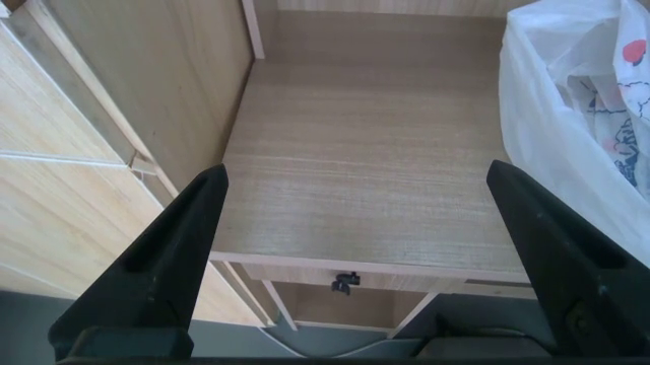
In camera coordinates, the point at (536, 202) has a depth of 0.10 m.
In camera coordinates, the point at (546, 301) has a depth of 0.09 m.
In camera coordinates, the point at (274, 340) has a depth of 0.96 m.
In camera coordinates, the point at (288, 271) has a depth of 0.43 m.
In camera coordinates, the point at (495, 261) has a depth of 0.35 m.
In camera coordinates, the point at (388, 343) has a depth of 0.96 m.
